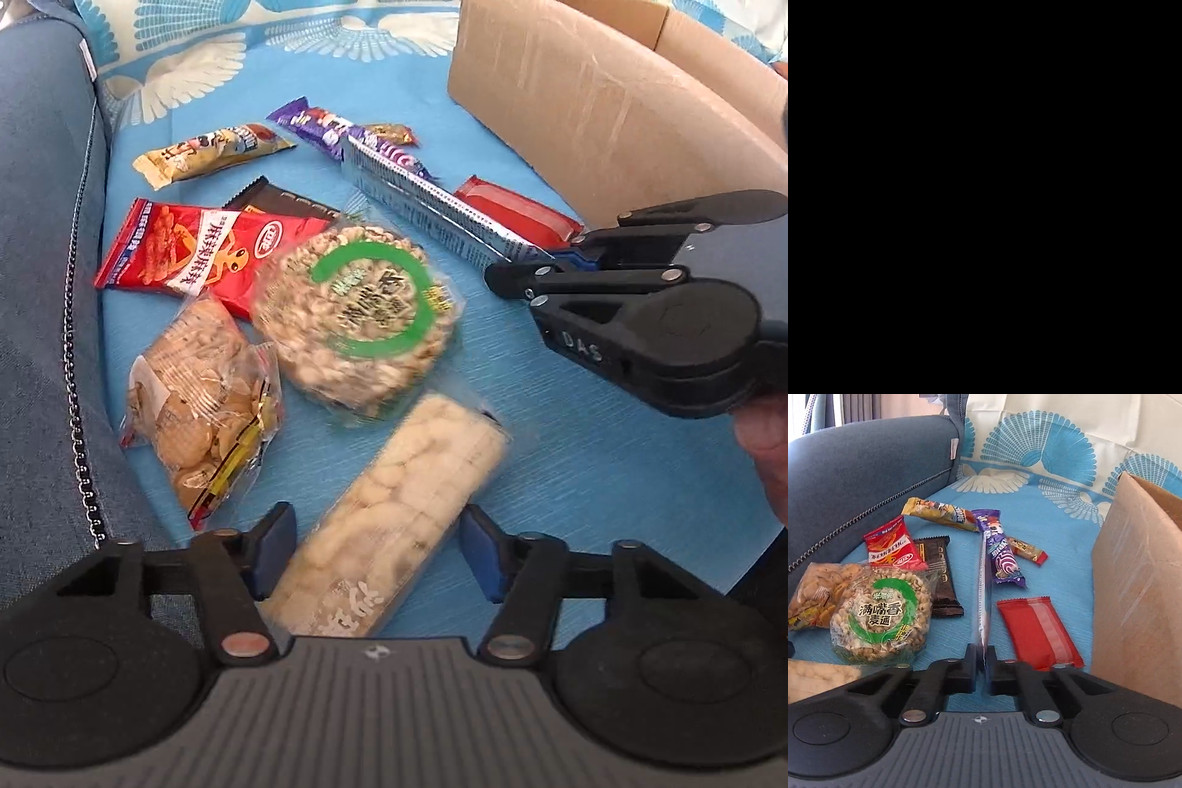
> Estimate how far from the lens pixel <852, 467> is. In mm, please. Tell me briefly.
Depth: 217 mm.
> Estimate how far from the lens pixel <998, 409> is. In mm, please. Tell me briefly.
Depth: 398 mm.
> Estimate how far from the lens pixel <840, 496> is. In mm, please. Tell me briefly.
Depth: 218 mm.
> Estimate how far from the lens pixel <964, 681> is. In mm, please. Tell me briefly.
Depth: 88 mm.
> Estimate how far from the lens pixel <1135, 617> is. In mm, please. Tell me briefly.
Depth: 126 mm.
